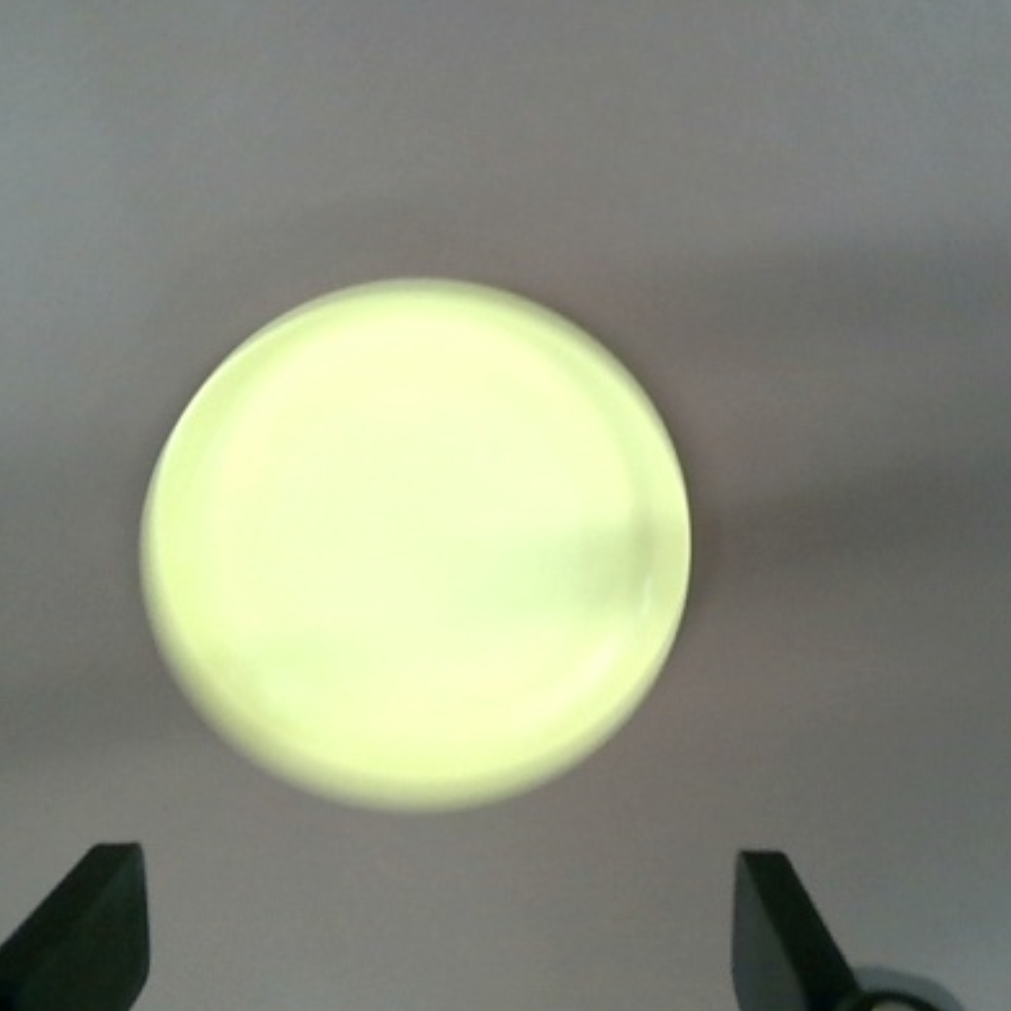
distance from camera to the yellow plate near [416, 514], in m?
The depth is 0.351m.
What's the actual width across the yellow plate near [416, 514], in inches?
Looks like 7.4in.
